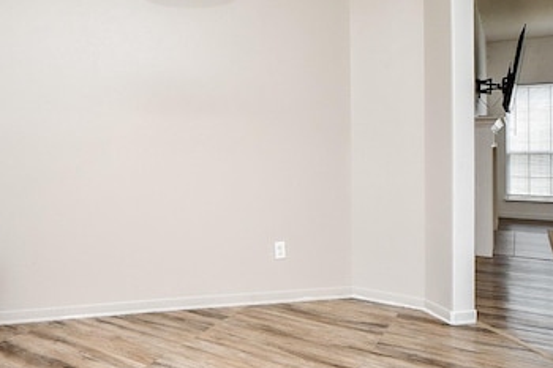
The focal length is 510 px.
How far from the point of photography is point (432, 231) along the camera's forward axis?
359 cm

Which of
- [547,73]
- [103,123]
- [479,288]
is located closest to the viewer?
[103,123]

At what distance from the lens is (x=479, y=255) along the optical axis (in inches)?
225

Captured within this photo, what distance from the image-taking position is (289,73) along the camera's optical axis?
3632mm

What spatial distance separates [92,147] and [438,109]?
226 cm

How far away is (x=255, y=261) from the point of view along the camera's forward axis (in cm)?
365

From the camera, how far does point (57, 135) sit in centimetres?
310

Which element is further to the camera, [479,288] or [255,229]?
[479,288]

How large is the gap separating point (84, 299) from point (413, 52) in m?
2.76

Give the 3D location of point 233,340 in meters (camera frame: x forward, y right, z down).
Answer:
(2.99, -0.26, 0.89)

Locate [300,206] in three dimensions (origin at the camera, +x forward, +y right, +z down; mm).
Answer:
(3740, 159, 151)

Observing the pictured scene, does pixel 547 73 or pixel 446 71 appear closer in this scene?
pixel 446 71

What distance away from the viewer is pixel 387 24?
366 centimetres

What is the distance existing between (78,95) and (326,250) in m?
2.06

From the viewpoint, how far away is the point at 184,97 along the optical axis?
3.38 metres

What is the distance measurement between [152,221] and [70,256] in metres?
0.57

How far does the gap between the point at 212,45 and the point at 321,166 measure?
3.84ft

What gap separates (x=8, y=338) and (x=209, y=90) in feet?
6.49

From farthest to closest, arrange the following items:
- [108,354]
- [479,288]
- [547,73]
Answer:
[547,73] > [479,288] > [108,354]

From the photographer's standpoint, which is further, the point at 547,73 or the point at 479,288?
the point at 547,73

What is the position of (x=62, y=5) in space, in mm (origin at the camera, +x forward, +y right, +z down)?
(3054, -1379, -1152)

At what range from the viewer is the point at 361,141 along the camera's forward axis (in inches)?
150

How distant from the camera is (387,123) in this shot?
12.2 feet
